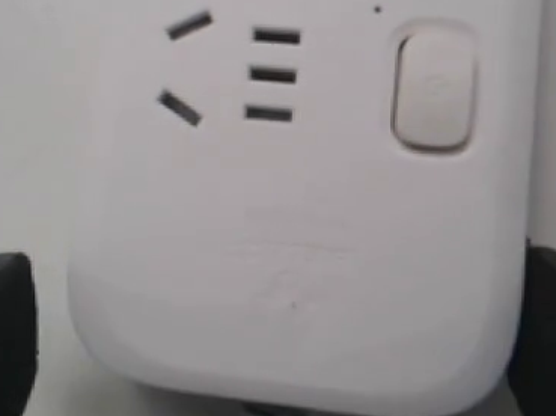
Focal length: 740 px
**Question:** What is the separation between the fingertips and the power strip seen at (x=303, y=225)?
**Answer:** approximately 2.1cm

